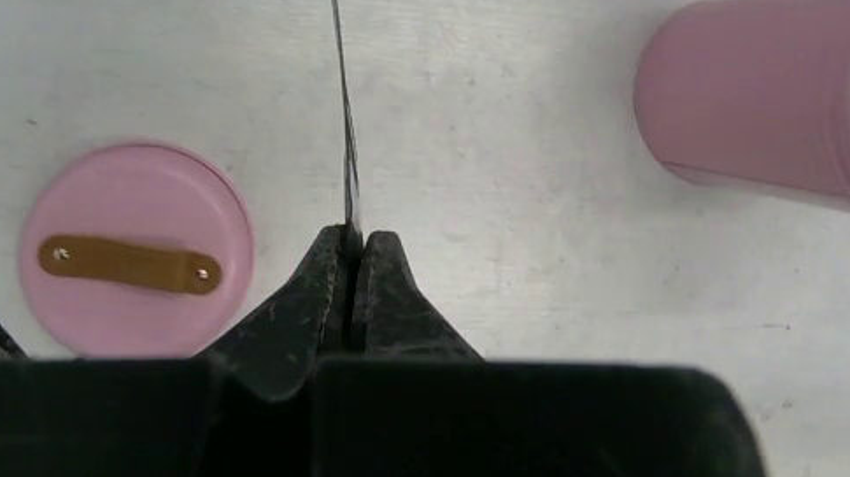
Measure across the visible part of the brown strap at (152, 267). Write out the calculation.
True size ≈ 8.2 cm
Edge pixels: (39, 250), (219, 277)
Size in the image = √((219 − 39)² + (277 − 250)²) = 182 px
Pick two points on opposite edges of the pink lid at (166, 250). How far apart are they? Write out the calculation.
True size ≈ 10.5 cm
Edge pixels: (20, 250), (253, 250)
Size in the image = 253 − 20 = 233 px
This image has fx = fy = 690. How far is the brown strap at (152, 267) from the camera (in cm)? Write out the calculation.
Depth = focal length × true size / size in the image = 690 × 8.2 / 182 = 31.1 cm
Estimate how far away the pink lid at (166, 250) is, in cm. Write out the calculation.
Depth = focal length × true size / size in the image = 690 × 10.5 / 233 = 31.1 cm
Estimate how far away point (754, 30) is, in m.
0.295
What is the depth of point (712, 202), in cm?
39.5
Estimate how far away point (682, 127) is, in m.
0.344
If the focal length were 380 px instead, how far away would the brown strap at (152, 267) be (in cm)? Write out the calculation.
Depth = focal length × true size / size in the image = 380 × 8.2 / 182 = 17.1 cm
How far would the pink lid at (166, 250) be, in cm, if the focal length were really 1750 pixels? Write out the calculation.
Depth = focal length × true size / size in the image = 1750 × 10.5 / 233 = 78.9 cm
